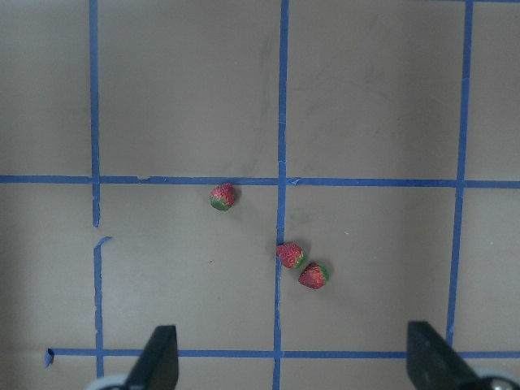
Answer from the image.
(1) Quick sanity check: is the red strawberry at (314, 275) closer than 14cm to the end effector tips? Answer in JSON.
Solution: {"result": false}
